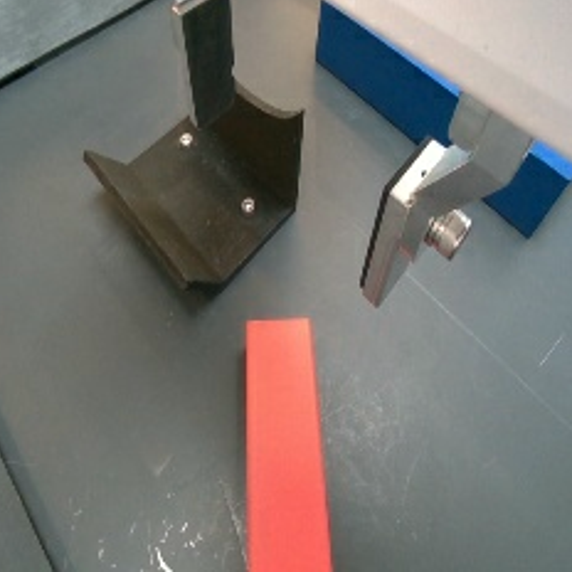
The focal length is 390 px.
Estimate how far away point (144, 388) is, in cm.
24.3
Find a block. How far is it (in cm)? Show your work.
Position in the image: (287, 514)
Opposite edges: (247, 448), (321, 444)
Span in the image = √((321 - 247)² + (448 - 444)²) = 74 px
Physical span ≈ 3.9 cm
Depth = focal length × physical span / span in the image = 390 × 3.9 / 74 = 20.6 cm
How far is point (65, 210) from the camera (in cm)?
30.3
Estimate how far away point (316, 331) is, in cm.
26.1
